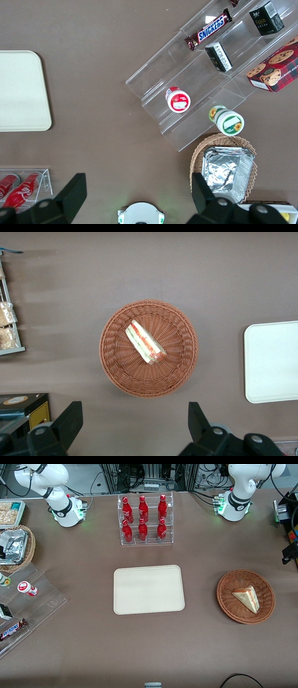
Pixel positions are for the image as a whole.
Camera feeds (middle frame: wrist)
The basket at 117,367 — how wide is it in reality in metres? 0.291 m
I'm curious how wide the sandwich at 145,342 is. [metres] 0.053 m
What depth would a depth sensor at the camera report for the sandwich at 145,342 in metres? 0.479 m
